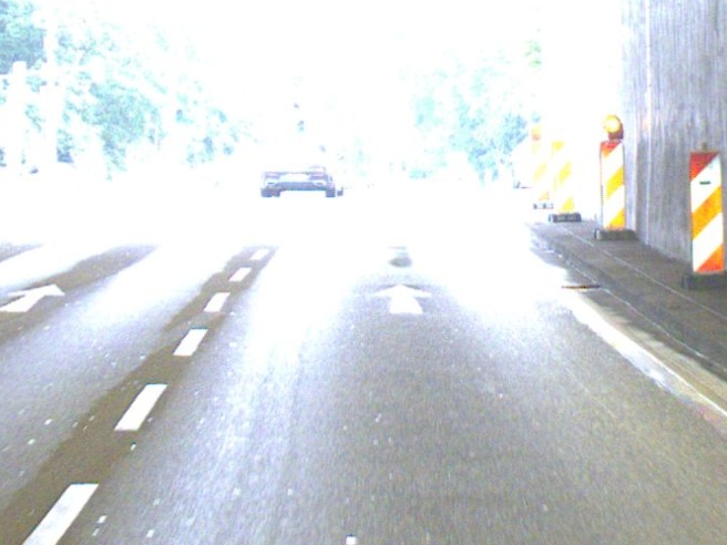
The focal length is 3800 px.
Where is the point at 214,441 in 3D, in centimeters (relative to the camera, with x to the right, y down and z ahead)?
(-68, 77, 1738)

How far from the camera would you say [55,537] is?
536 inches

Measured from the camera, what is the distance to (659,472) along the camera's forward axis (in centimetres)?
1574

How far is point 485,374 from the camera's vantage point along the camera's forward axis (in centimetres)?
2128

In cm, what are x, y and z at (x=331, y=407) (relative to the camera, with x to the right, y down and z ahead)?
(-16, 69, 1956)

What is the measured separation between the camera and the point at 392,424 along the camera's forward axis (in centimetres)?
1826

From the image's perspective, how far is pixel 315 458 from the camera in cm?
1662

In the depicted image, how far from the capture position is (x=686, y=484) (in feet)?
50.1

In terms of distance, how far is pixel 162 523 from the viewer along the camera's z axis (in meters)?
14.0

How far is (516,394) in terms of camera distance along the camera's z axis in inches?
788

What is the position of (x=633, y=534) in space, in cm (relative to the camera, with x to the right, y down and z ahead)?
(97, 93, 1364)

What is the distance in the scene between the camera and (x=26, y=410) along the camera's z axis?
19292mm
